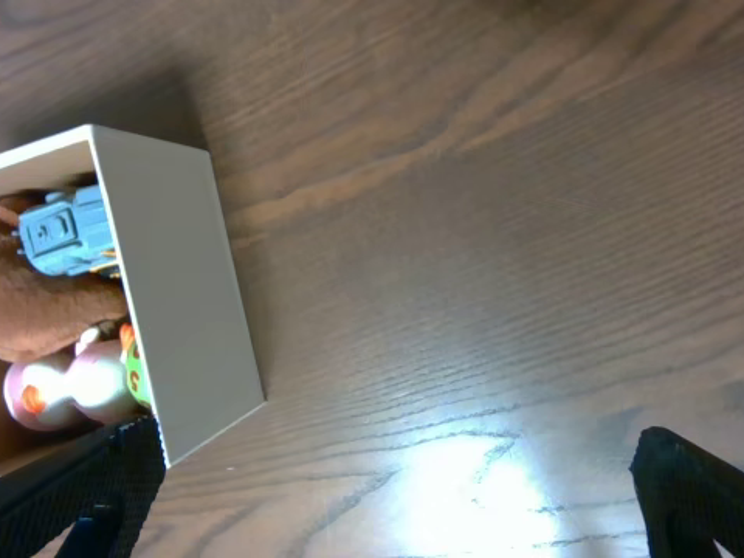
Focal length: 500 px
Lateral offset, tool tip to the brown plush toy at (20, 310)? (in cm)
left by 24
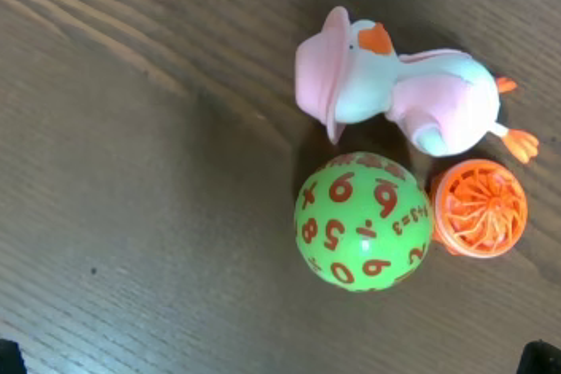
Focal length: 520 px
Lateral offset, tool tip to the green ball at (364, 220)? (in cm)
right by 4
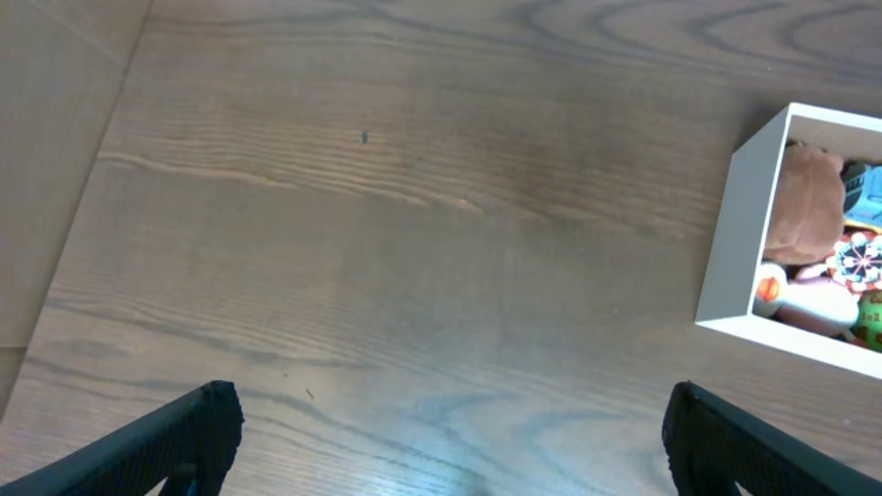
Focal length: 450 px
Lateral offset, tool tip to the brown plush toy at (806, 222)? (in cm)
right by 30
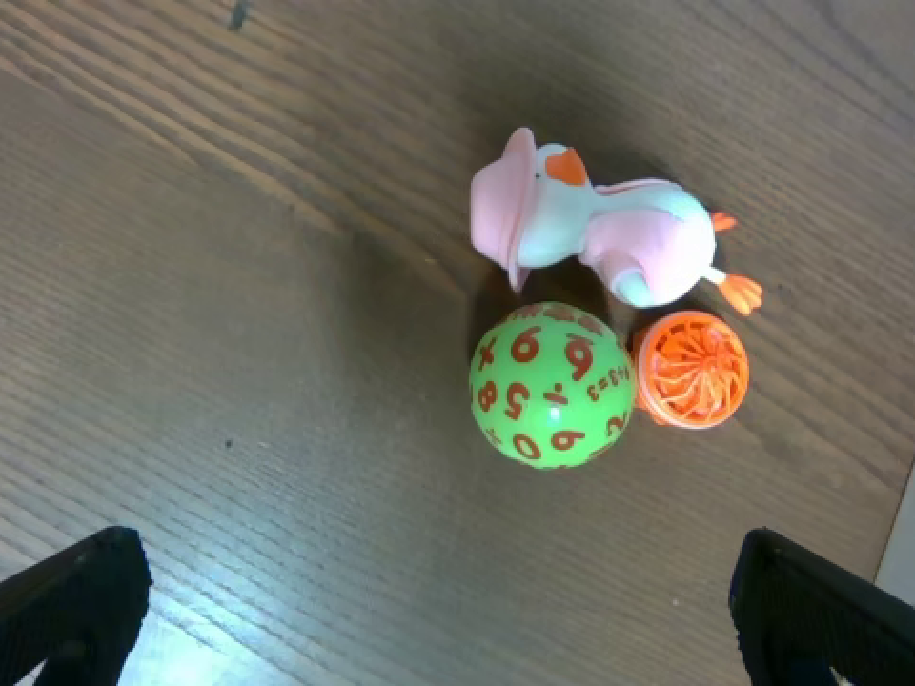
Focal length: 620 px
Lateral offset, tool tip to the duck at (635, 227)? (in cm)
right by 8
